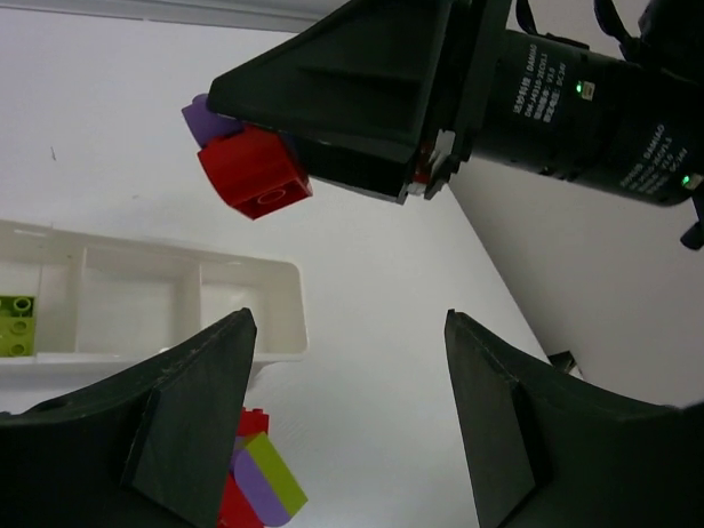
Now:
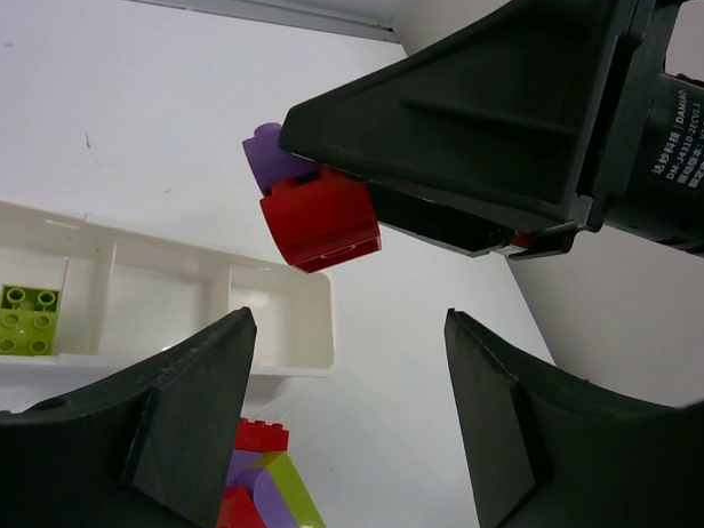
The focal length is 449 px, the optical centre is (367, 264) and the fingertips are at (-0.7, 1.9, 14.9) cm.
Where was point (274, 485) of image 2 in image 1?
[255, 465]
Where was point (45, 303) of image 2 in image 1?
[21, 309]
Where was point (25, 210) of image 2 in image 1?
out of view
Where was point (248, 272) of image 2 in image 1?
[218, 267]
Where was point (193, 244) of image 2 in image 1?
[161, 244]
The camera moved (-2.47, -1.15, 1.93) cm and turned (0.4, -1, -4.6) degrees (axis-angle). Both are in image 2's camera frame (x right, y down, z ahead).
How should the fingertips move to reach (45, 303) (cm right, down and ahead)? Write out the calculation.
Match in image 1: (21, 309)
Lens distortion: small
Without the rotation = (21, 309) rotated by (-0.4, 1, 4.6) degrees = (31, 284)
Shift in y = 284 - 303 = -19 px
Pixels from centre = 284 - 264 = 20 px
Depth = (focal length * move down - pixels from centre * move ahead) / shift = (449 * (-1.15) - 20 * 1.93) / (-19) = (-516.35 - 38.6) / (-19) = -554.95 / (-19) = 29.2 cm
Right of the camera ~ -21.3 cm
Down from the camera ~ 2.6 cm
From the fingertips = (right, down, depth) - fingertips = (-21.3, 2.6, 29.2) - (-0.7, 1.9, 14.9) = (-20.6, 0.7, 14.3) cm
Between the fingers? no
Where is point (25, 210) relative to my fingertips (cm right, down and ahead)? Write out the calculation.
Match in image 1: out of view, so can't triangulate
Depth ~ 27.4 cm
Right of the camera ~ -21.2 cm
Down from the camera ~ -3.3 cm
From the fingertips = (right, down, depth) - fingertips = (-21.2, -3.3, 27.4) - (-0.7, 1.9, 14.9) = (-20.5, -5.2, 12.5) cm
Between the fingers? no
